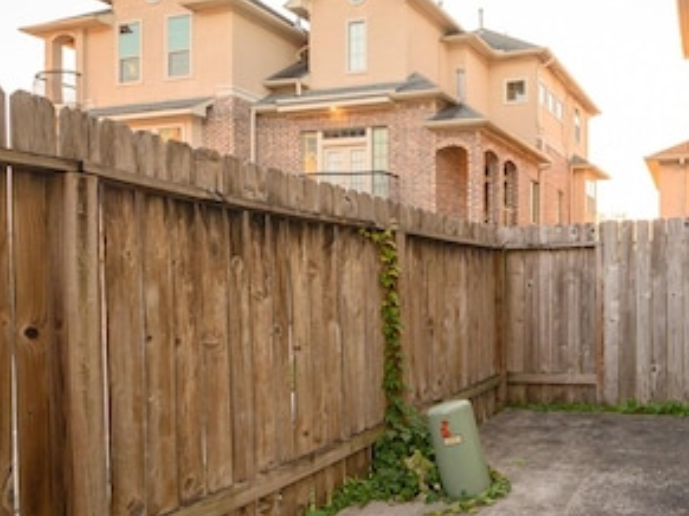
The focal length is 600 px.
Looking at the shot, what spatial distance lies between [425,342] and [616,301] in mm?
2605

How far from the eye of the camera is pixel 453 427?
155 inches

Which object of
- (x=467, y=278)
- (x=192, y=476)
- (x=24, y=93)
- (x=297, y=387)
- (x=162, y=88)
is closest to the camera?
(x=24, y=93)

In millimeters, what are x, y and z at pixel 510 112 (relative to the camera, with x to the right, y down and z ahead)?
(5237, -4587, 18244)

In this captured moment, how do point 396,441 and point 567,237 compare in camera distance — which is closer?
point 396,441

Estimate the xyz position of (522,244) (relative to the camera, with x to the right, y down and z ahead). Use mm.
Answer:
(2113, -154, 6858)

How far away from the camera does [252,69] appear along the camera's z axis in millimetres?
17737

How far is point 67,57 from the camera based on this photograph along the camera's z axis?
67.3 feet

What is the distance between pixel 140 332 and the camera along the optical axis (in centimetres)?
297

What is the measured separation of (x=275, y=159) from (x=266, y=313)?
46.1 feet

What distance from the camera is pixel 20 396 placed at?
258cm

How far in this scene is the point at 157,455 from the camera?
302cm

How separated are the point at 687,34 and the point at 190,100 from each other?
44.9ft

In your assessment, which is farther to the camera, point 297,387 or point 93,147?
point 297,387

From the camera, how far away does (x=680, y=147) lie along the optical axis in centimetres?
2017

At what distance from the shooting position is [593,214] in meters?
25.4

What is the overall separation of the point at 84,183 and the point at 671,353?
5.76m

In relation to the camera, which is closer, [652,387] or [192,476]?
[192,476]

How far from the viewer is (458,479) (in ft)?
12.9

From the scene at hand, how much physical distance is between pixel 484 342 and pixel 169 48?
14716mm

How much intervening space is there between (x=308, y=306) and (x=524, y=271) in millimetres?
3686

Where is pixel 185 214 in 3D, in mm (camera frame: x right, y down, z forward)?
(-712, -215, 3263)

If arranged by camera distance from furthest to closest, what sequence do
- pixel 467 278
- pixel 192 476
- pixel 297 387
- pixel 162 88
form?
pixel 162 88 → pixel 467 278 → pixel 297 387 → pixel 192 476
